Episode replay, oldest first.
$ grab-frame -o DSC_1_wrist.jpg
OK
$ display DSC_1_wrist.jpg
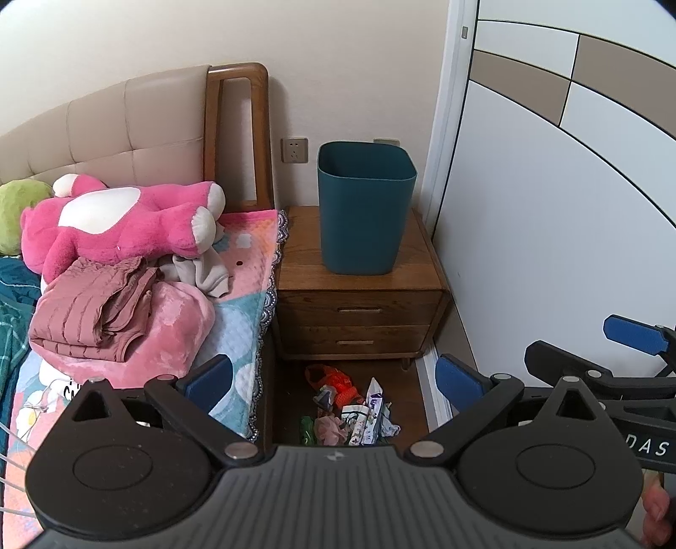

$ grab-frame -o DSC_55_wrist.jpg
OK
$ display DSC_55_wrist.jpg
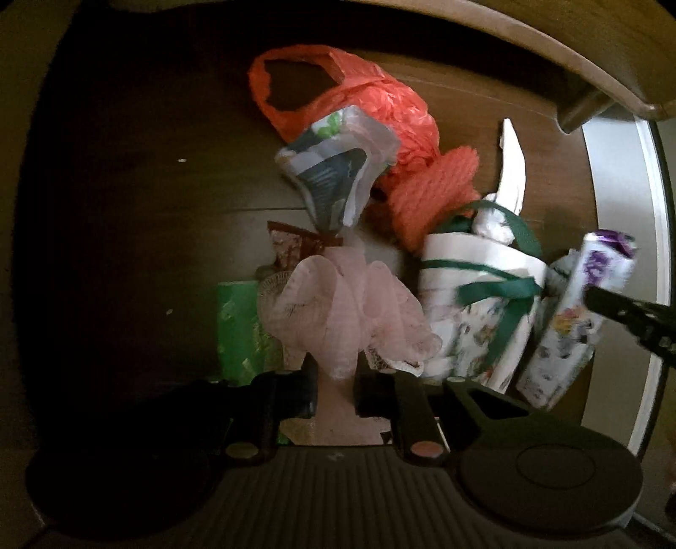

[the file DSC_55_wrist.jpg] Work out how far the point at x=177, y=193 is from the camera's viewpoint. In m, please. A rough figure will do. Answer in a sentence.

The camera sees the point at x=177, y=193 at a depth of 0.24m.

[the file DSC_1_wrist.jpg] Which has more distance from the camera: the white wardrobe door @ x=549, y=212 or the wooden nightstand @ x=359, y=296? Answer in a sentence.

For the wooden nightstand @ x=359, y=296 versus the white wardrobe door @ x=549, y=212, the deeper object is the wooden nightstand.

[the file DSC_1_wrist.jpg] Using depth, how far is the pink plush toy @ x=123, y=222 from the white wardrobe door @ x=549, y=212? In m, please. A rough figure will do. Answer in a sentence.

Measured point to point, the pink plush toy @ x=123, y=222 and the white wardrobe door @ x=549, y=212 are 0.94m apart.

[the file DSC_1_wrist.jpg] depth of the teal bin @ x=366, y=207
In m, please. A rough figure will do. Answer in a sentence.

Along the camera's viewing axis, the teal bin @ x=366, y=207 is 0.68m out.

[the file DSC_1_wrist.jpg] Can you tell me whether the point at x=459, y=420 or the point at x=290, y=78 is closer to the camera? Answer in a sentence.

Between the point at x=459, y=420 and the point at x=290, y=78, the one more in the foreground is the point at x=459, y=420.

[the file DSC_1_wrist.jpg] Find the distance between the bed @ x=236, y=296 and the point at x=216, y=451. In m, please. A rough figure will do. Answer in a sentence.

Between the bed @ x=236, y=296 and the point at x=216, y=451, the distance is 0.74m.

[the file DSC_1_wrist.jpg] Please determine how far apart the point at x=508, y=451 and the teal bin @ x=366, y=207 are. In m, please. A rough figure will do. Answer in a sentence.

The segment joining the point at x=508, y=451 and the teal bin @ x=366, y=207 has a length of 0.66m.

